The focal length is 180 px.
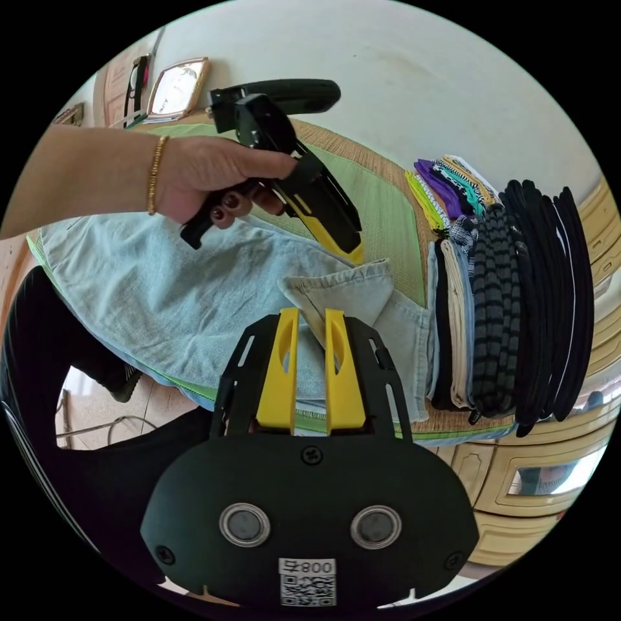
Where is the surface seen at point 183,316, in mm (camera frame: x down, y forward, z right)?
(1, 257, -217)

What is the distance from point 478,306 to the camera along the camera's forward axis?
258mm

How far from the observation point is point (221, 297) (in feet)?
0.906

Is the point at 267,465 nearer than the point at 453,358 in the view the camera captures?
Yes

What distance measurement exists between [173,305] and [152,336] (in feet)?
0.211

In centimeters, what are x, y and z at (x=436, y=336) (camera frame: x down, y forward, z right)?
(4.3, 34.1, 26.2)

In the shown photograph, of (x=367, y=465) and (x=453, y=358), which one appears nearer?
(x=367, y=465)

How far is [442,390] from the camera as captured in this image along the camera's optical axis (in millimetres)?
296

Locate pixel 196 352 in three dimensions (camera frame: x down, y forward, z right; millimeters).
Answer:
(55, 243, -180)

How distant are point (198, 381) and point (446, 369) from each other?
0.441 meters

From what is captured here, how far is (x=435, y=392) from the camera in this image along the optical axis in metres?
0.309

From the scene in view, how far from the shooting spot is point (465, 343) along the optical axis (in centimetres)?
26.4

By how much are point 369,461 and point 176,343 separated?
30.8 centimetres

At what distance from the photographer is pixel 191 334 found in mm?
253

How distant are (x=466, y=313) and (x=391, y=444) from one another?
35.3cm

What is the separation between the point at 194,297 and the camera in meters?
0.270

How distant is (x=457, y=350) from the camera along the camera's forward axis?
280 mm

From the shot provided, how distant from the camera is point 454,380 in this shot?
27.2cm

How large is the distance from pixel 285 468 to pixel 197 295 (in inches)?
12.24

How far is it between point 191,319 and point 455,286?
0.507 meters
